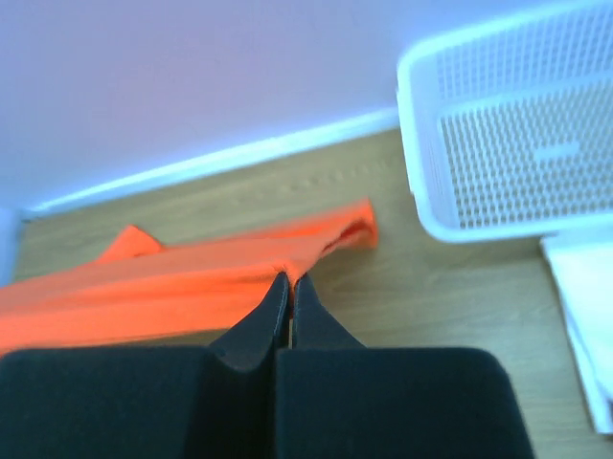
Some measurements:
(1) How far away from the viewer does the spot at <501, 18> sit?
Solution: Roughly 44.2 cm
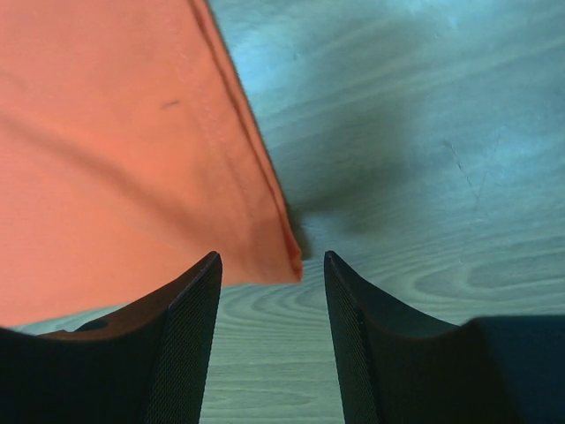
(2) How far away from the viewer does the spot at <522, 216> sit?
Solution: Roughly 14.1 cm
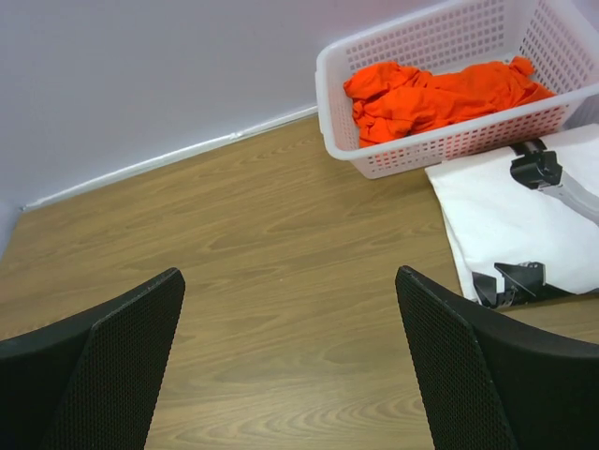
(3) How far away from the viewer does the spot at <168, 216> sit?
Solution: Roughly 69.6 cm
